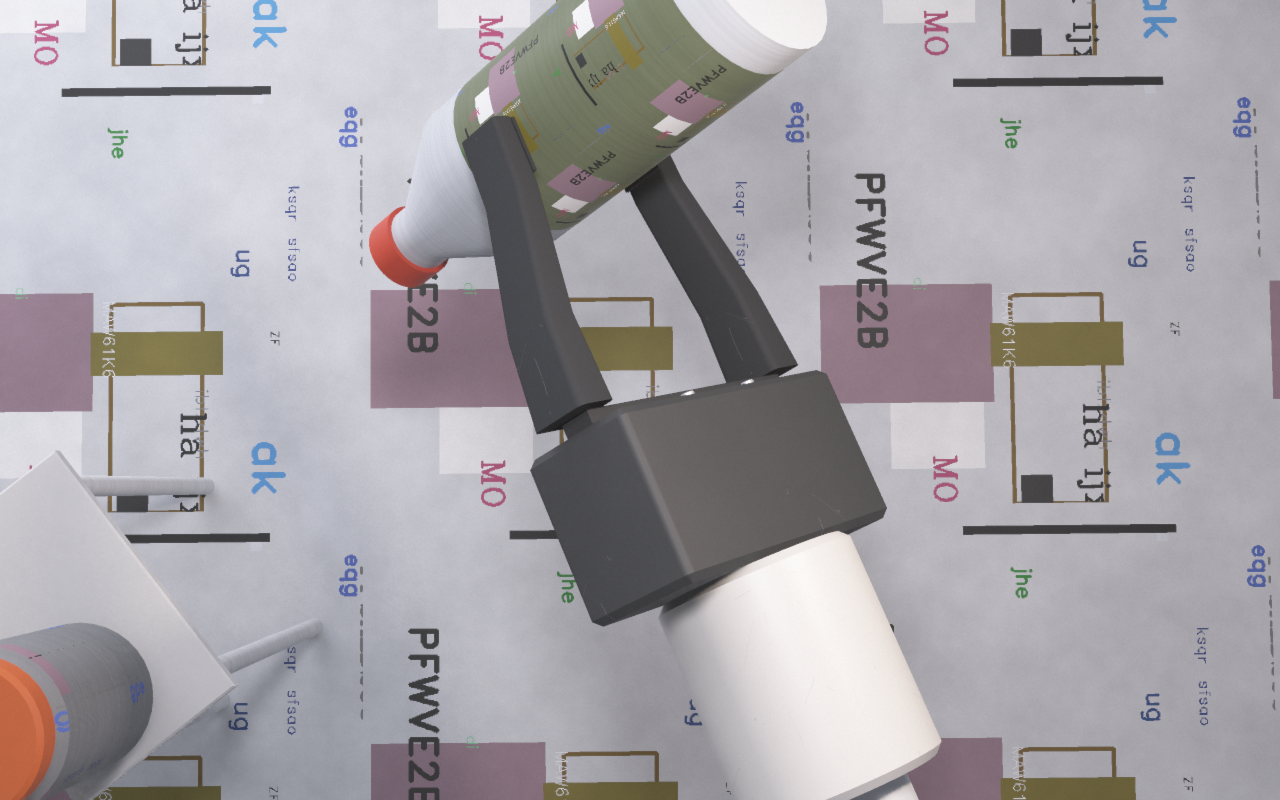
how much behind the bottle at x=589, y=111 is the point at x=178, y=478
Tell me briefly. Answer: By about 35.3cm.
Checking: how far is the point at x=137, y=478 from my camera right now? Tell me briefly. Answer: Depth: 80.3cm.
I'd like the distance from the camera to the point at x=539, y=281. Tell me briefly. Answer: Close to 51.0cm.
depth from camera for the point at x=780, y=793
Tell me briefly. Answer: 49.6cm.
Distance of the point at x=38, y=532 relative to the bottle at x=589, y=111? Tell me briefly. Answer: Looks like 34.5cm.
